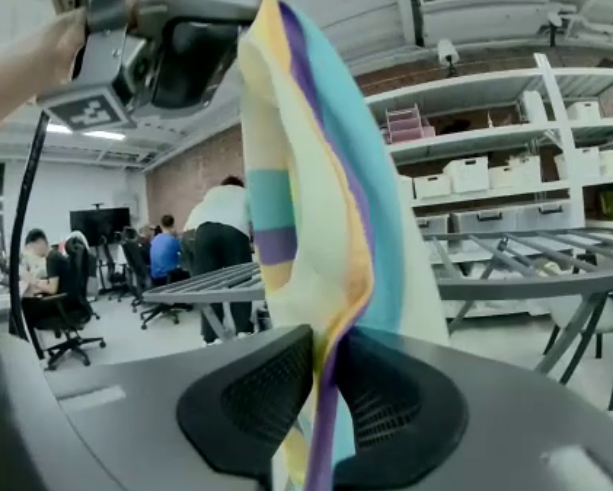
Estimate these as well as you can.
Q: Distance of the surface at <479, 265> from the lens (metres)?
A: The depth is 1.278 metres.
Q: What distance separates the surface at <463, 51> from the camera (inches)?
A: 53.0 inches.
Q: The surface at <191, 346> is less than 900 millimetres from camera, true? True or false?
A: false
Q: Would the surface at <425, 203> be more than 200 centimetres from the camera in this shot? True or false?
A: false
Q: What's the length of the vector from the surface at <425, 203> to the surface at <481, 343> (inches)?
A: Looks like 40.7 inches.
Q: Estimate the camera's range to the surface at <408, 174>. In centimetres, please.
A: Close to 190.2 centimetres.
